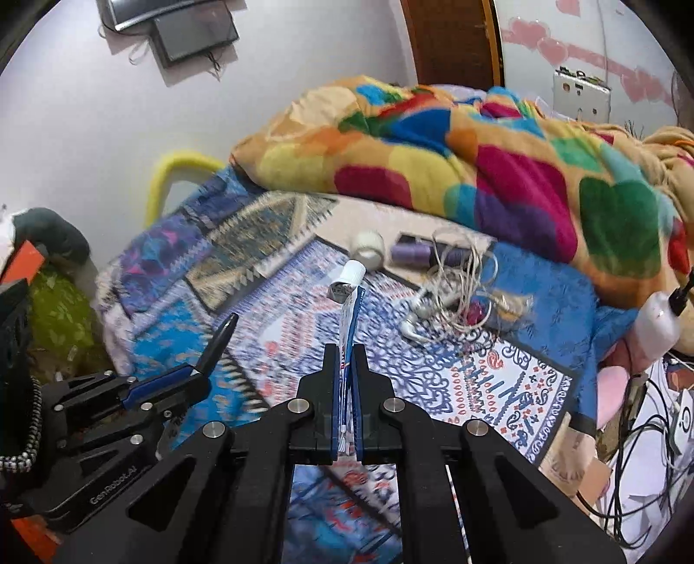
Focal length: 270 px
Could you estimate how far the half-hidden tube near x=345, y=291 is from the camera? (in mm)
147

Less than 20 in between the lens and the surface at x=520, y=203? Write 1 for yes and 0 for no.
1

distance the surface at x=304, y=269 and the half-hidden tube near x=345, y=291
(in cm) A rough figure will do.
17

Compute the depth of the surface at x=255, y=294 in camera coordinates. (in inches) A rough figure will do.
12

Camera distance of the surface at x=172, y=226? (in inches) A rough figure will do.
19

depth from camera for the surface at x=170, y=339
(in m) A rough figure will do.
0.29

